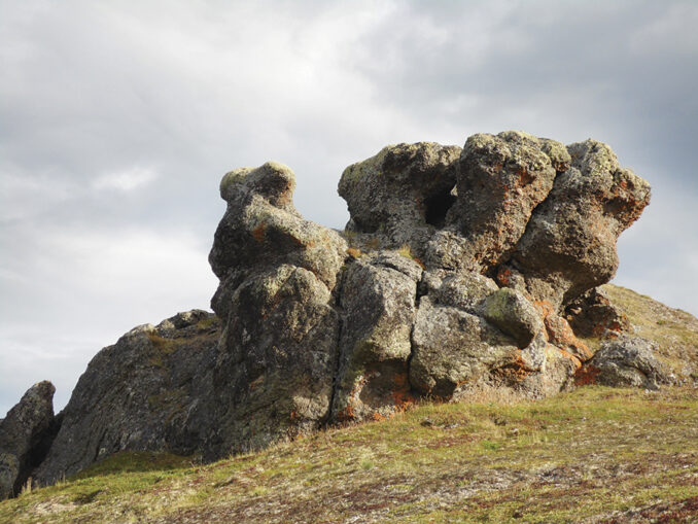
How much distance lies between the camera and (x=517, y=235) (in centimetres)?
3450

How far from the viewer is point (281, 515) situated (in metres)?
15.9

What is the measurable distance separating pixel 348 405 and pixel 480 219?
1390cm

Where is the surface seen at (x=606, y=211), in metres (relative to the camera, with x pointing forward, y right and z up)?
(35.41, 15.46, 3.02)

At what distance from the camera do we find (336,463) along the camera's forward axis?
2083 centimetres

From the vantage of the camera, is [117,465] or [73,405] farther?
[73,405]

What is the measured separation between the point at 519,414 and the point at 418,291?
27.5 ft

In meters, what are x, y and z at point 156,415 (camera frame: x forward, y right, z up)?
(32.06, -10.42, -8.32)

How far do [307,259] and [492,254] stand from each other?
36.1 feet

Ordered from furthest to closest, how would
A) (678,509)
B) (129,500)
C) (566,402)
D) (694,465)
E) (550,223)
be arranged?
(550,223) > (566,402) > (129,500) > (694,465) > (678,509)

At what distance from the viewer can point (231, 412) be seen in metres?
28.2

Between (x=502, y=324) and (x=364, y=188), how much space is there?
15849 mm

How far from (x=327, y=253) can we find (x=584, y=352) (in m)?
15.5

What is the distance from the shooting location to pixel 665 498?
11352mm

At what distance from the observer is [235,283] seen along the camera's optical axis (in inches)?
1390

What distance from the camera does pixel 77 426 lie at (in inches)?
1394

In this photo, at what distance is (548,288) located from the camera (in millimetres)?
35344

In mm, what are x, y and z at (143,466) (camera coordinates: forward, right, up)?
(26844, -9332, -9309)

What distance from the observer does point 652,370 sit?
3073 cm

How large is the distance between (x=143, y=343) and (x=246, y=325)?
34.4 feet

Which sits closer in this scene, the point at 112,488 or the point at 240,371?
the point at 112,488

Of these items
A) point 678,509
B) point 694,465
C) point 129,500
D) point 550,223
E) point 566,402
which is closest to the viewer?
point 678,509
